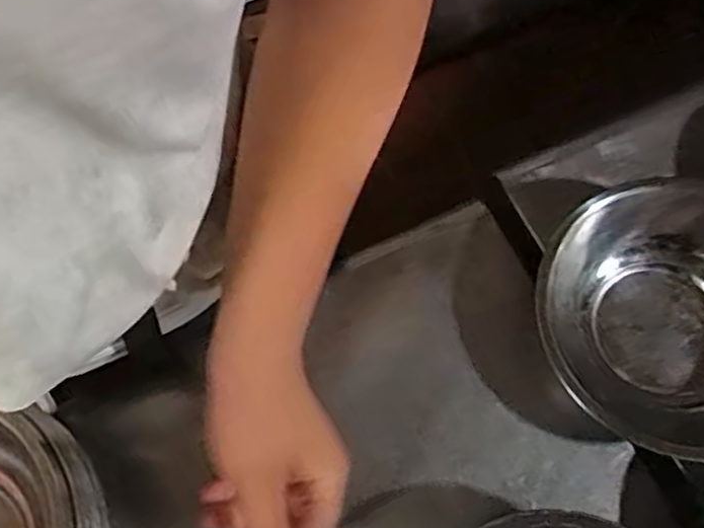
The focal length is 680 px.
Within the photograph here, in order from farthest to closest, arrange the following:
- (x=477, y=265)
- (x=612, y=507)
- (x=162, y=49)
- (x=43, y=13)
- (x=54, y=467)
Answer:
(x=477, y=265)
(x=612, y=507)
(x=54, y=467)
(x=162, y=49)
(x=43, y=13)

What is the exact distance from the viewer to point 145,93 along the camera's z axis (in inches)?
9.90

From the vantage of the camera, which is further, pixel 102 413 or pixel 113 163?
pixel 102 413

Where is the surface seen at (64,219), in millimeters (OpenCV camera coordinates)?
(-121, -19, 284)

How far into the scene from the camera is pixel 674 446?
43.2 cm

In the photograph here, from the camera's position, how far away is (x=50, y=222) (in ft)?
0.91

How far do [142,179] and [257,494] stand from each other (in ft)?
0.59

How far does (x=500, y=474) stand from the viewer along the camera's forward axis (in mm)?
465

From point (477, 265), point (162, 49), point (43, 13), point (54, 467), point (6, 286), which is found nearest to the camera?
point (43, 13)

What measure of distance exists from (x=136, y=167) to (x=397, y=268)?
0.26 m

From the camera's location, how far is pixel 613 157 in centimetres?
55.3

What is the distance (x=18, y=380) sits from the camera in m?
0.30

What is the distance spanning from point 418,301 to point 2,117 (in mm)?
337

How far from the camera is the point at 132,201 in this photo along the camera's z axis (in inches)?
12.15

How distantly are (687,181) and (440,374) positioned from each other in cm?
23.4

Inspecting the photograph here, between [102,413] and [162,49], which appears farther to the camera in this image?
[102,413]

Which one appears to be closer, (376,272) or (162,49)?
(162,49)

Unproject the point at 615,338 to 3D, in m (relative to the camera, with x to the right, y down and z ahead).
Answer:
(0.198, 0.056, 0.507)

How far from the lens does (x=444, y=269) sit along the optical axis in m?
0.52

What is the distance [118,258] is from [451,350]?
266 mm

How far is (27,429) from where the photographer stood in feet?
1.29

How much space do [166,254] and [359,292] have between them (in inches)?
7.95

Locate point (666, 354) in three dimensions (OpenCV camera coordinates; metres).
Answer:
(0.232, 0.066, 0.499)
